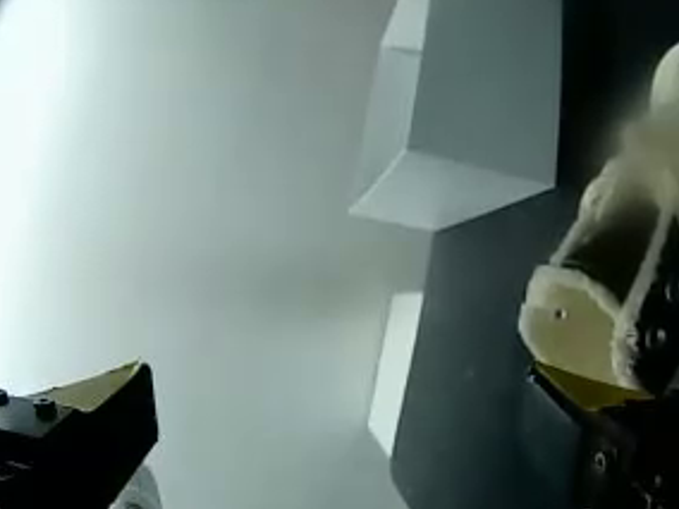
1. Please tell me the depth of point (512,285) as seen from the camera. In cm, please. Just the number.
47.0
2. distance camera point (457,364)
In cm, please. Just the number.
57.6
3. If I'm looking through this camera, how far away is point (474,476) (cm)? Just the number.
45.5
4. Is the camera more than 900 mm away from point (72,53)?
Yes.
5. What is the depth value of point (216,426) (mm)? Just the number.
1558
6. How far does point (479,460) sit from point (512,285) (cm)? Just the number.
17.5
